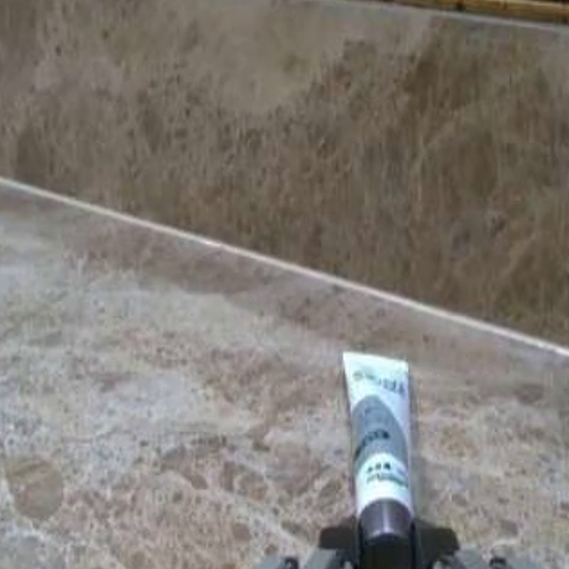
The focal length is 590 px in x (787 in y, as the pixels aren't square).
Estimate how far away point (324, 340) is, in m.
0.321
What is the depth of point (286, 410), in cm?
27.9
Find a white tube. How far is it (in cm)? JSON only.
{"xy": [376, 380], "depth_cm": 27.3}
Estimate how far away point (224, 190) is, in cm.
38.0
